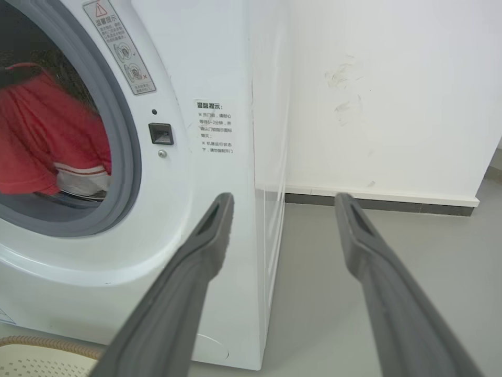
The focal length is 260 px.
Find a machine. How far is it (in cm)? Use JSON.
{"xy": [175, 66], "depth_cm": 21.1}
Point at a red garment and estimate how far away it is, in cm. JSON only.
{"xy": [43, 131], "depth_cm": 34.4}
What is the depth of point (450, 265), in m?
0.747
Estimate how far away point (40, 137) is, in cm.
34.7
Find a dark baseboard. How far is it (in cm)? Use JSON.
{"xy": [294, 198], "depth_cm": 101.1}
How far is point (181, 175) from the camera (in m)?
0.286
